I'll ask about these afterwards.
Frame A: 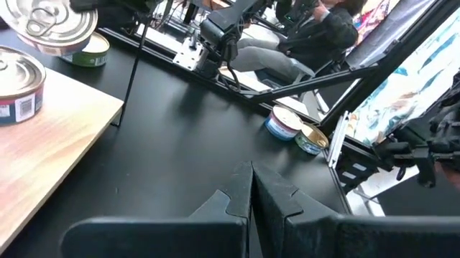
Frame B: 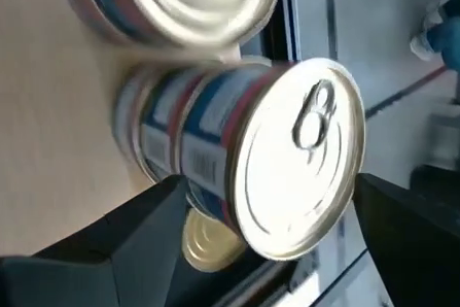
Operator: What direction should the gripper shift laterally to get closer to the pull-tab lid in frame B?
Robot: Right
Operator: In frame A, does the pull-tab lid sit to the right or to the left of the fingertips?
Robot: Left
